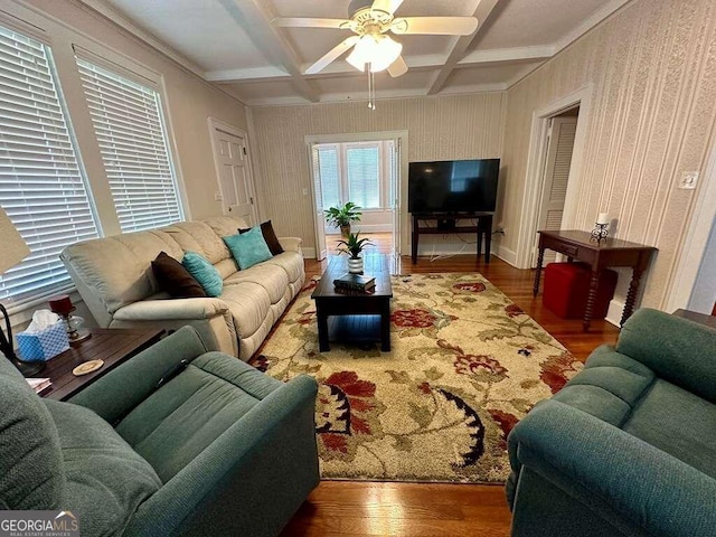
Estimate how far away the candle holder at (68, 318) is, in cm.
150.5
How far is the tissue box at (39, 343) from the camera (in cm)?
130.9
